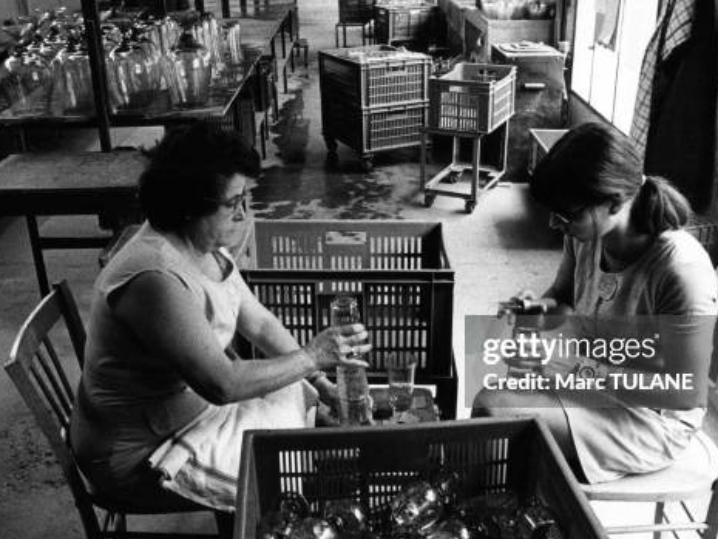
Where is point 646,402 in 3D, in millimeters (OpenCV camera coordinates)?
(723, 334, 1860)

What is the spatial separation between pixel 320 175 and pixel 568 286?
4.06 metres

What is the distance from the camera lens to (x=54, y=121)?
3488 mm

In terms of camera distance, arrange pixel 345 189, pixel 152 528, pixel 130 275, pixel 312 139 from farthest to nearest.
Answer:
pixel 312 139
pixel 345 189
pixel 152 528
pixel 130 275

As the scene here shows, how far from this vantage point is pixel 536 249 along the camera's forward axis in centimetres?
461

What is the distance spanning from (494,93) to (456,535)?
3.94 metres

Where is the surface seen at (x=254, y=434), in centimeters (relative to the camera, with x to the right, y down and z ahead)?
(-19, 30, 137)

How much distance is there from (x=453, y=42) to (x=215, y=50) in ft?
15.3

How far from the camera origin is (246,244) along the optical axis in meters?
2.45

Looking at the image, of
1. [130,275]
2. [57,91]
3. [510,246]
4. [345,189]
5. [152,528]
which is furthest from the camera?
[345,189]

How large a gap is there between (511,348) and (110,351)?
1133 millimetres

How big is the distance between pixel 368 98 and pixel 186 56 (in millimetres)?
2030

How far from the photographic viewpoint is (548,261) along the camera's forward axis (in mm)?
4431

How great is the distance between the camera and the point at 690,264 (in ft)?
5.82

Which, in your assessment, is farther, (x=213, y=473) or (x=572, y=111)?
(x=572, y=111)

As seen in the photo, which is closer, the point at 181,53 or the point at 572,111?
the point at 181,53

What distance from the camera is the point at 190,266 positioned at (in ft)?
5.78

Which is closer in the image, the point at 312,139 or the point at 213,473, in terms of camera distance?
the point at 213,473

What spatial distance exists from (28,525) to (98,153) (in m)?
1.70

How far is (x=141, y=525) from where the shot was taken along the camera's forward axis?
8.39 feet

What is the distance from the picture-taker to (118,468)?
1.81 meters

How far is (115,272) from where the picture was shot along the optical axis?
1.67 meters

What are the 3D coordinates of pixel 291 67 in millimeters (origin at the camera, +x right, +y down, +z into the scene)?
(-1012, -3021, 10995)
